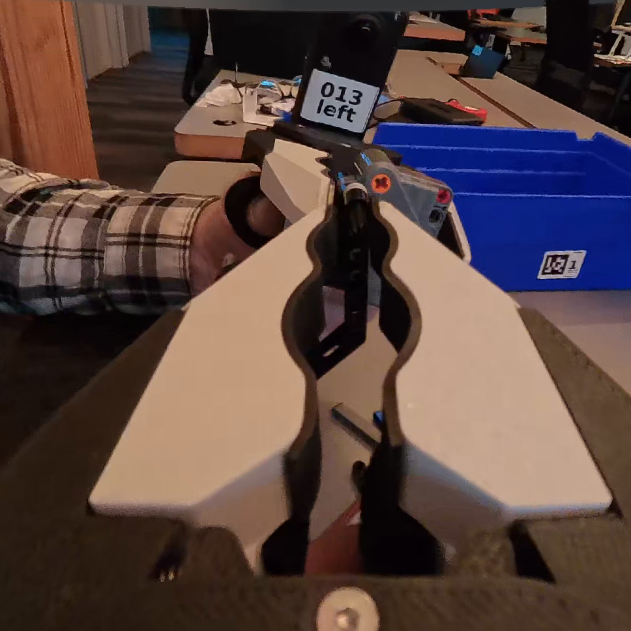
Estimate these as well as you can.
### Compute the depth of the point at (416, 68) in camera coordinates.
55 inches.

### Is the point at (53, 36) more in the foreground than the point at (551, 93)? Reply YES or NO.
YES.

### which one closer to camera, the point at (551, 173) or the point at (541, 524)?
The point at (541, 524).

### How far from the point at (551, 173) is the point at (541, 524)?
25 inches.

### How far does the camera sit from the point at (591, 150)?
24 inches.

